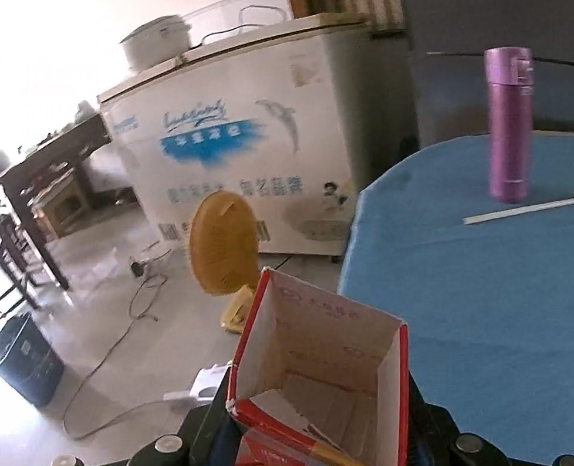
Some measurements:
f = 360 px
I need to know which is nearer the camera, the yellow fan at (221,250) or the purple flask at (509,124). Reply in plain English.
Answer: When the yellow fan at (221,250) and the purple flask at (509,124) are compared by distance to the camera, the closer is the purple flask.
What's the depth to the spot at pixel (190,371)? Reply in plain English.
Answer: The camera sees the spot at pixel (190,371) at a depth of 1.133 metres.
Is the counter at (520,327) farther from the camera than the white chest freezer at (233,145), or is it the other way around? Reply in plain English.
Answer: Ranking the counter at (520,327) and the white chest freezer at (233,145) by depth, the farther comes out as the white chest freezer.
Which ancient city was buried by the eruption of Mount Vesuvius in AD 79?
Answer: Pompeii
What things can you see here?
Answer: There is a large white chest freezer with a pot on top, a blue-topped table with a purple flask and a thin stick, an open red-edged box, a rounded orange-yellow object, a dark bin and a cable.
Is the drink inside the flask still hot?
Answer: I can't tell from a photo whether the flask has a drink in it or how warm it would be.
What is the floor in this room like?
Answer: Pale and smooth
